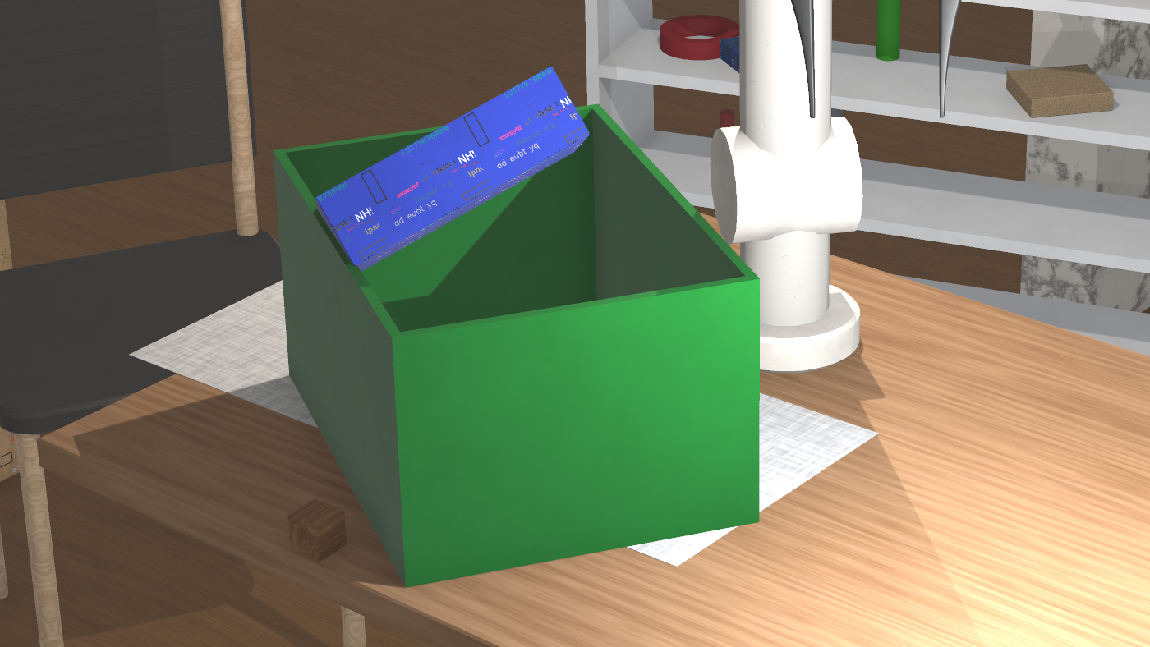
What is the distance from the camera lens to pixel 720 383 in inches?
95.68

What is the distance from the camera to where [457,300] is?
277.2 centimetres

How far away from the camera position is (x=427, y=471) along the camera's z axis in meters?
2.378

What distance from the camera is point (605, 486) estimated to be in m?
2.436

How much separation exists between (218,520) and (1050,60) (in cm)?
229.5

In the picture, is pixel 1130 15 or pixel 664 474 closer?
pixel 664 474

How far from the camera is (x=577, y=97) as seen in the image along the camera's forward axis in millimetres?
5647

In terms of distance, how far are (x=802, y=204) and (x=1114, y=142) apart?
44.04 inches

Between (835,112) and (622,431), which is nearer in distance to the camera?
(622,431)

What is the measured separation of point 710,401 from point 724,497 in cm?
9.0

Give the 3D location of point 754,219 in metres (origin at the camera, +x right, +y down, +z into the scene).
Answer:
(0.158, -0.091, 2.684)

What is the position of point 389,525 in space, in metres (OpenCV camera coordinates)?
(-0.148, 0.162, 2.438)

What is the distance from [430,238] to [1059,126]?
123.0cm

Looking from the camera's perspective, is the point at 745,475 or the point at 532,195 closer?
the point at 745,475

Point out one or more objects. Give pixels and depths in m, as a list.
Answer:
- box (453,169): 2.450 m

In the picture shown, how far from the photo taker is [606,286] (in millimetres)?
2781

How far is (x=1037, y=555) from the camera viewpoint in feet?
8.003

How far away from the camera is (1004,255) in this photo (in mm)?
4971
